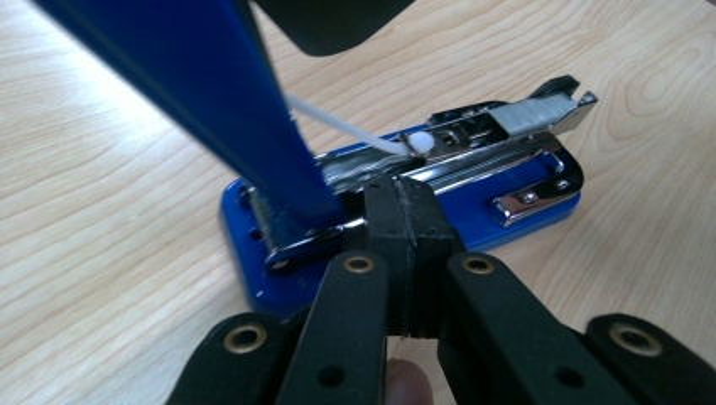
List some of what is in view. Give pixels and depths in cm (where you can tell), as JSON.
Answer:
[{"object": "metal staple channel", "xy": [473, 140], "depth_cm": 12.5}, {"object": "blue stapler", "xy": [490, 228], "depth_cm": 12.5}, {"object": "thin white spring guide", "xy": [355, 130]}]

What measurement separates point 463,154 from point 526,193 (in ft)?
0.09

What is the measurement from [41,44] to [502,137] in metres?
0.20

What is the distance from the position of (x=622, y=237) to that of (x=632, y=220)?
1.2cm

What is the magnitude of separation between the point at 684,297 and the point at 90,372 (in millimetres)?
192

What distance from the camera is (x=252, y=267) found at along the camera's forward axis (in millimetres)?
104

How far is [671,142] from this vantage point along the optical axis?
7.40 inches

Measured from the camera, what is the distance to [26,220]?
0.374 ft

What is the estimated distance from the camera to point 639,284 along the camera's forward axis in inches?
5.25

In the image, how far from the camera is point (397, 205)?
3.04 inches

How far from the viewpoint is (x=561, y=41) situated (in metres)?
0.24

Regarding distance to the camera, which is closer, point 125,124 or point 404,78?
point 125,124

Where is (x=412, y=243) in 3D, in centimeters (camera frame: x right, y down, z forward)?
(0.9, 0.7, 6.2)

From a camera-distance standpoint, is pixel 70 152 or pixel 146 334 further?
pixel 70 152

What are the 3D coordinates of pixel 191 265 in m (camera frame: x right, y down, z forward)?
(-0.052, 0.020, 0.113)

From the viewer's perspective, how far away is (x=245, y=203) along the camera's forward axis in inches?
4.45

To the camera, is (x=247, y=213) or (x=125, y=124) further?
(x=125, y=124)

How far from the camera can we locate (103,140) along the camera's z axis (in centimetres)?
13.6
